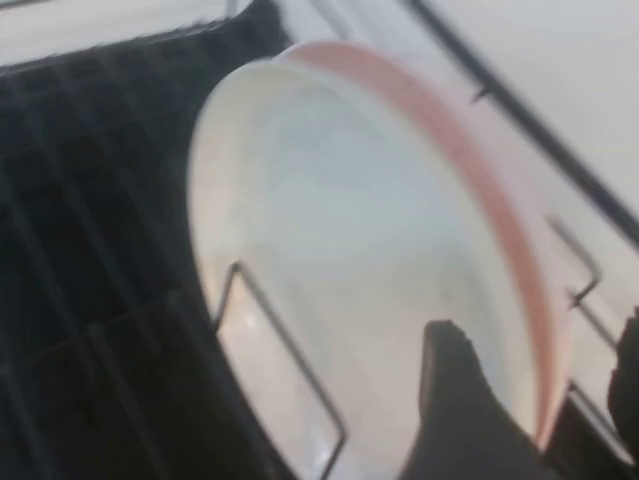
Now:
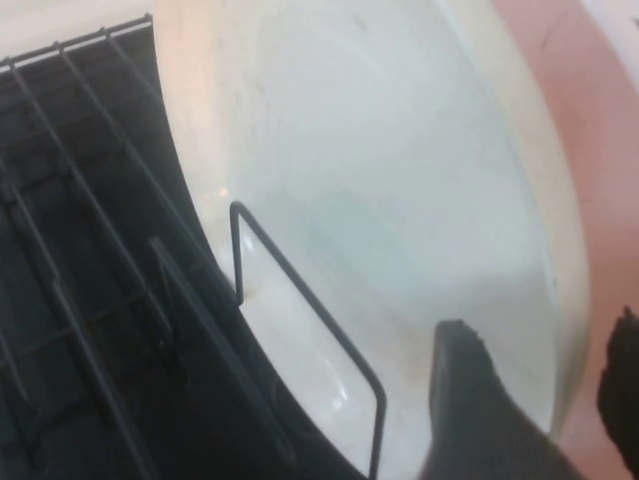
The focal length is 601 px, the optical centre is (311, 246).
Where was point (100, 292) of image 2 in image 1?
[89, 305]
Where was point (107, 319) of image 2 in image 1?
[96, 331]
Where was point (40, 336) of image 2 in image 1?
[35, 342]
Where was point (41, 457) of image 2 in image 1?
[38, 452]
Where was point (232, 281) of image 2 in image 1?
[213, 309]
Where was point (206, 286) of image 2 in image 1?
[185, 307]
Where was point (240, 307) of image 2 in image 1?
[217, 331]
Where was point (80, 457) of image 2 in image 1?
[72, 453]
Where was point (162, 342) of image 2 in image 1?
[145, 355]
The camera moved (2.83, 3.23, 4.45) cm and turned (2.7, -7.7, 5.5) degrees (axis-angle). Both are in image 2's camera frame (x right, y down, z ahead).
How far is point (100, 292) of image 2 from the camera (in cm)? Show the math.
Same point in image 1: (89, 305)
Lens distortion: small
Without the rotation = (89, 305) rotated by (-2.7, 7.7, -5.5) degrees = (183, 348)
Parallax in x = 183 - 100 = 83 px
Pixels from centre = 183 - 311 = -128 px
Depth = (focal length · move right - pixels from centre · move ahead) / parallax = (601 · 2.83 - (-128) · 4.45) / 83 = (1700.83 - (-569.6)) / 83 = 2270.43 / 83 = 27.4 cm
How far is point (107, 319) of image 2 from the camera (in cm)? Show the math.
Same point in image 1: (96, 331)
Lens distortion: small
Without the rotation = (96, 331) rotated by (-2.7, 7.7, -5.5) degrees = (192, 372)
Parallax in x = 192 - 107 = 85 px
Pixels from centre = 192 - 311 = -119 px
Depth = (focal length · move right - pixels from centre · move ahead) / parallax = (601 · 2.83 - (-119) · 4.45) / 85 = (1700.83 - (-529.55)) / 85 = 2230.38 / 85 = 26.2 cm
